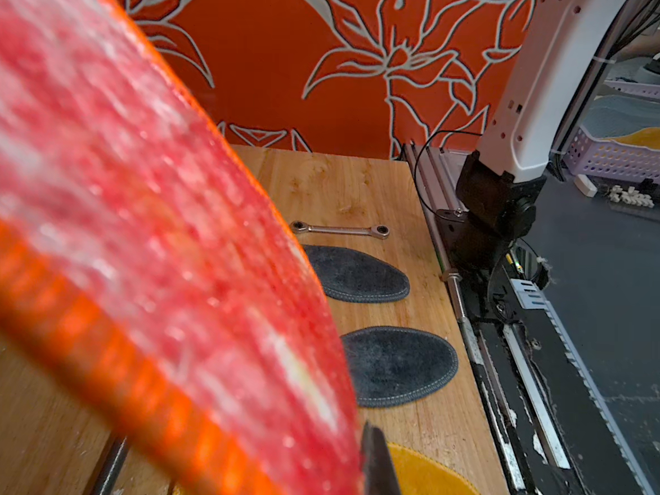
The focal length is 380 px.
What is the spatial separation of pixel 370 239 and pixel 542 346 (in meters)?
0.239

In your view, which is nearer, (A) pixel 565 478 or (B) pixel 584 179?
(A) pixel 565 478

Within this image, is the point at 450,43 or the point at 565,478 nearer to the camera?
the point at 565,478

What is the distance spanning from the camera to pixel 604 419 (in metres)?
0.380

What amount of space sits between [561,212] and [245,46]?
60.0 cm

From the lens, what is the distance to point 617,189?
686 mm

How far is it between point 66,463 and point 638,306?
2.129 feet

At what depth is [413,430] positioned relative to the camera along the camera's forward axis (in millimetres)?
351

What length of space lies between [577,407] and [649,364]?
130mm

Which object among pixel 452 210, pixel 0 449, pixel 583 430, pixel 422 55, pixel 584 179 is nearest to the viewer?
pixel 0 449

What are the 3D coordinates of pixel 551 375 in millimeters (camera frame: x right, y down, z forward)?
(237, 127, 408)

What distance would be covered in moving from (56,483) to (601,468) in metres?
0.452

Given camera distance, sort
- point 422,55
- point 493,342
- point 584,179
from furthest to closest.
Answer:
point 584,179, point 422,55, point 493,342

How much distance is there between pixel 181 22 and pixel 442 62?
0.445 metres

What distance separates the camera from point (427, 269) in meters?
0.502

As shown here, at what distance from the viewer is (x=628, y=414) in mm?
386

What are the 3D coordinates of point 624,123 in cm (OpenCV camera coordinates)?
(62.3, -24.6, 78.7)

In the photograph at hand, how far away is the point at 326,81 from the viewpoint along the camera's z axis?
0.672 meters

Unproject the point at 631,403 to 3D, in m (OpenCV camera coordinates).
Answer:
(0.314, 0.151, 0.396)

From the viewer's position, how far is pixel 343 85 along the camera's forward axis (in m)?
0.675

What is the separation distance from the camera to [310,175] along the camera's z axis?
0.628 metres

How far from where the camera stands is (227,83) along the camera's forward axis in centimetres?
67.6
